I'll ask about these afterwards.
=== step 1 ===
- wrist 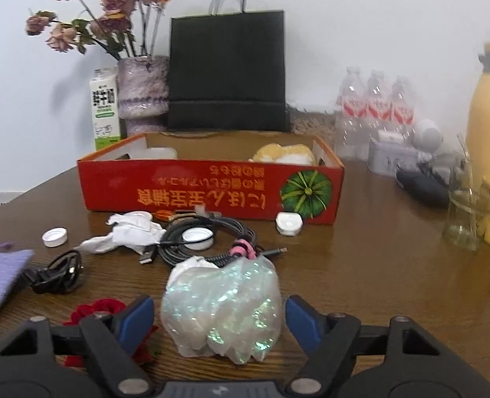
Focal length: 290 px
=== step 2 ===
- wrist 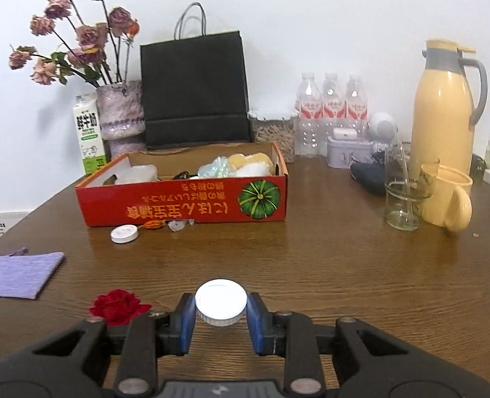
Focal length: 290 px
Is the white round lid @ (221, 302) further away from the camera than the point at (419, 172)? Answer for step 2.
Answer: nope
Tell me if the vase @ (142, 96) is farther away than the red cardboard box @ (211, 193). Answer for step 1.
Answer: yep
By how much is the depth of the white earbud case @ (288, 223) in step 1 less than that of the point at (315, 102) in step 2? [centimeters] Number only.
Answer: 39.0
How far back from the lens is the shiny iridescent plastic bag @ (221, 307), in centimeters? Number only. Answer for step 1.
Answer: 13.8
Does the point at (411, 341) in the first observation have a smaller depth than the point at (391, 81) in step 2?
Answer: yep
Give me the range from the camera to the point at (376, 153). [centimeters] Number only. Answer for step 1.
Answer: 56.7
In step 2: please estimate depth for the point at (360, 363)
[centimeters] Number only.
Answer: 6.1
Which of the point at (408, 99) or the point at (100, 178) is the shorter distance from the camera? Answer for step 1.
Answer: point at (100, 178)
